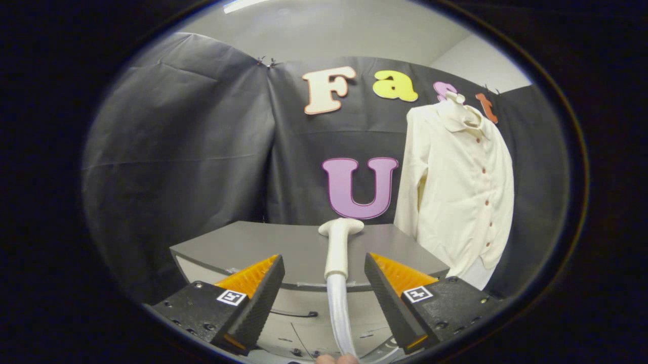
Q: Checking: how far is the surface at <250, 151> from my camera right now? Reply in plain English.
A: The depth is 55.2 cm.
Q: How far away does the surface at <282, 180> sit from the point where this was shot? Reply in plain English.
A: Maybe 66.5 cm.
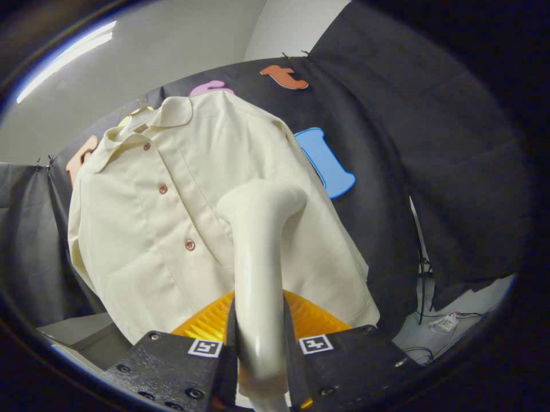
Q: Checking: how far is the surface at <318, 284> from my camera right now? Reply in plain English.
A: The depth is 20.7 cm.
Q: How far away does the surface at <376, 332> sit from the point where this was shot? Reply in plain English.
A: Maybe 6.0 cm.
